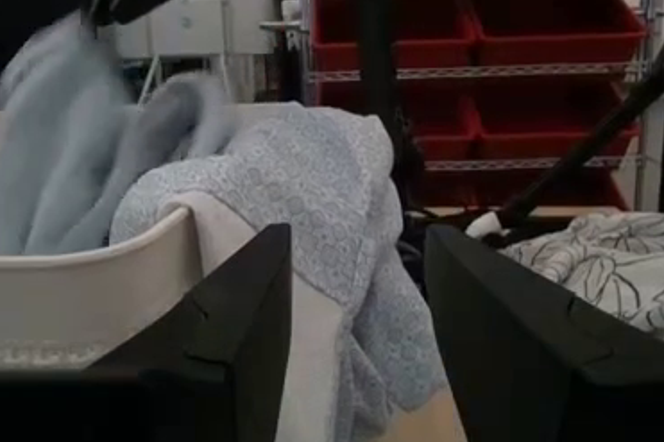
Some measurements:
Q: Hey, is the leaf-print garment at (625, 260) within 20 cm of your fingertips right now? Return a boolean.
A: False
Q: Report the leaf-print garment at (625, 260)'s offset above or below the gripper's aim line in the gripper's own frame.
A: 12.9 cm down
